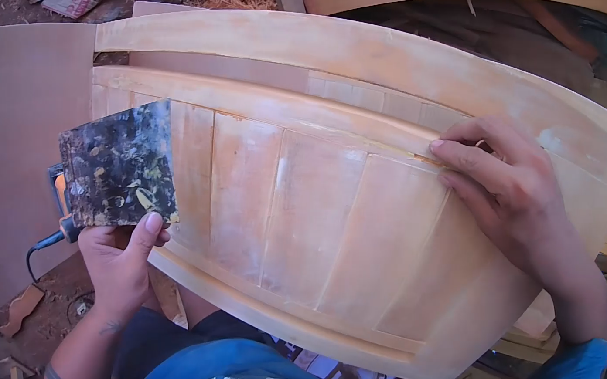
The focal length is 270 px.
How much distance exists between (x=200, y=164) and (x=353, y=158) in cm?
16.2

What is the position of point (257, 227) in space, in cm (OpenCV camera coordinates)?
(-4.9, 4.1, 28.1)

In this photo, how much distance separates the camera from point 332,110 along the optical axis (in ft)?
0.676

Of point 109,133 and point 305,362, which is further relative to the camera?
point 305,362

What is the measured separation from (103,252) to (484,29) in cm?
131.6

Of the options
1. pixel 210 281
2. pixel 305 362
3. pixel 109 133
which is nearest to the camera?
pixel 109 133

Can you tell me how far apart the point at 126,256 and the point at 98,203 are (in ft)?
0.160

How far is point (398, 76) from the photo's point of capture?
0.596ft

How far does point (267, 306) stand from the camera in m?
0.330

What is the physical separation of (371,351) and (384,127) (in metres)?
0.287

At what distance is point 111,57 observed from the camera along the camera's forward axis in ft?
1.938

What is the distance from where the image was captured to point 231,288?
13.47 inches

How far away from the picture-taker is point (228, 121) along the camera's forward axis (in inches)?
9.60

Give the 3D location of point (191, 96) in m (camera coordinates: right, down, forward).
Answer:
(-0.117, -0.096, 0.250)

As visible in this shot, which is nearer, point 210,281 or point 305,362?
point 210,281

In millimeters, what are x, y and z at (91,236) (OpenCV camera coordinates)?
(-168, 40, 163)

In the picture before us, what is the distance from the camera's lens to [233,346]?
15.86 inches

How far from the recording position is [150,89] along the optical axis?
0.269 m

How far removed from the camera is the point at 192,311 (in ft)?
1.746

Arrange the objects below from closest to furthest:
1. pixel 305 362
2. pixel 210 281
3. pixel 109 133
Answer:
pixel 109 133, pixel 210 281, pixel 305 362

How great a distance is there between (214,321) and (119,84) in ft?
1.548

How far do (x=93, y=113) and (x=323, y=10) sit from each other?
985 mm
